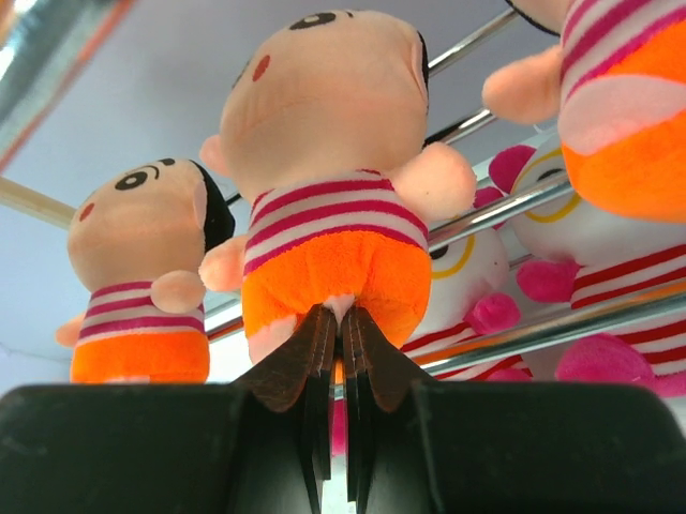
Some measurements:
how far is the point at <144, 248> from the point at <109, 332> in real life
Report lengths in centimeters. 5 cm
What's the depth to the point at <276, 352>, in centimeters? 10 cm
how much further back is the point at <199, 308> compared to the point at <360, 81>
Report lengths in centimeters. 10 cm
what is distance of the point at <144, 248> to the camera
Report lengths in centimeters. 25 cm
